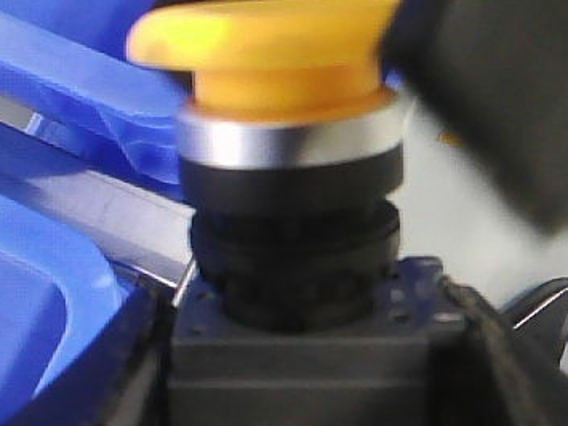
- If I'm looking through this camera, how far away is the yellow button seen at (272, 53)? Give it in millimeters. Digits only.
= 87
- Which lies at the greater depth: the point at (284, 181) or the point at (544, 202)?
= point at (284, 181)
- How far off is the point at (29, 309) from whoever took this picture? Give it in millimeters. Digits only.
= 388
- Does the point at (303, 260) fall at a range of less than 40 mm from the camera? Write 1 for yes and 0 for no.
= 0
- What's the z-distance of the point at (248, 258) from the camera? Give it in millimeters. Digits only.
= 100
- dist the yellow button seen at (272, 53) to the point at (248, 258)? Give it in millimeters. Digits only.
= 27
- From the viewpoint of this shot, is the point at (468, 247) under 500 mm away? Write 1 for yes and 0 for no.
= 0
